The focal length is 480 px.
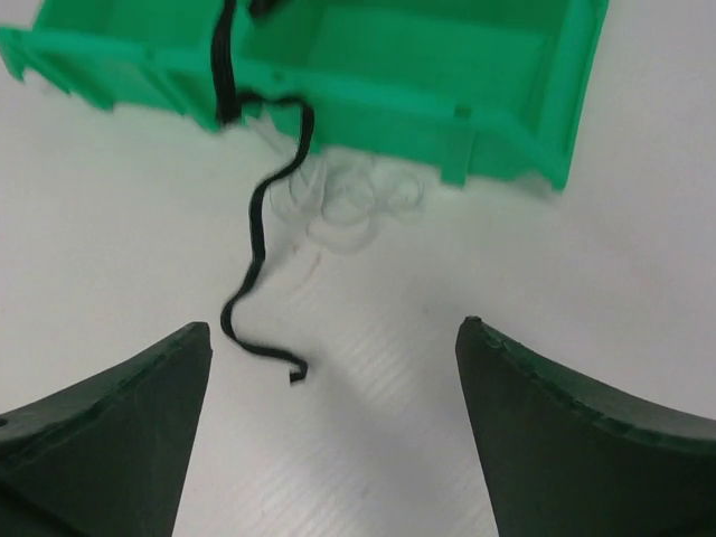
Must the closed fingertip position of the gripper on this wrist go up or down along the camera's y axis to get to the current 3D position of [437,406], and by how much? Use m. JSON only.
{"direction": "down", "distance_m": 0.055}

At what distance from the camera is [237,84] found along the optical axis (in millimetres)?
236

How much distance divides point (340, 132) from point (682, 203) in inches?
7.52

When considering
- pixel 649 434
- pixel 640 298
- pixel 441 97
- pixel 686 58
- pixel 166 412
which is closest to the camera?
pixel 649 434

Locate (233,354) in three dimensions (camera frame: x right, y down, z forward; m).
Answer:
(-0.074, 0.050, 0.281)

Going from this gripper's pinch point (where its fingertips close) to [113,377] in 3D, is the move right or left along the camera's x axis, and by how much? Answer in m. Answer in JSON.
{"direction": "left", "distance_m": 0.042}

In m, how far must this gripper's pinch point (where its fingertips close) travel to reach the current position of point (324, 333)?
0.130

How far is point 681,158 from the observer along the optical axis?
0.896ft

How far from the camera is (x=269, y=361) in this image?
27.7 cm

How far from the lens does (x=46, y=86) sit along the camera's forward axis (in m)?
0.349

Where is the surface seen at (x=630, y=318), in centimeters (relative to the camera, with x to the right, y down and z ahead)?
(14.2, 2.6, 25.7)

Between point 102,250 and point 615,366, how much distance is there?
0.313 metres

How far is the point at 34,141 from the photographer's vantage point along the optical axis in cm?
33.9

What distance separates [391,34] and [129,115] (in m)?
0.188

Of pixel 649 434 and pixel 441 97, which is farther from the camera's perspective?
pixel 441 97

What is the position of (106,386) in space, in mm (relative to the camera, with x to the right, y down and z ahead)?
(-49, 23, 91)

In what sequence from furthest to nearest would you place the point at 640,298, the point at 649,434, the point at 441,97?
1. the point at 640,298
2. the point at 441,97
3. the point at 649,434

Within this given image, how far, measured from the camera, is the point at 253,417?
27.1 centimetres

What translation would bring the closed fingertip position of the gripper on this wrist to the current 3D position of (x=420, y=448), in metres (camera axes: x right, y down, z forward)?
(0.040, 0.076, 0.106)

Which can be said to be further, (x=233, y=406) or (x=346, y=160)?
(x=346, y=160)

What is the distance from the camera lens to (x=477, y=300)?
0.270m

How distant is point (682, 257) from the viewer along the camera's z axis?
0.261m

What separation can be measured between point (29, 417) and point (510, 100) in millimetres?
289

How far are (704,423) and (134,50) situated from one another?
27.4 centimetres

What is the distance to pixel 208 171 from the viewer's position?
31.3 centimetres

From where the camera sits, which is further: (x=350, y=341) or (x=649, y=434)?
(x=350, y=341)

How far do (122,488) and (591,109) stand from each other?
0.986 feet
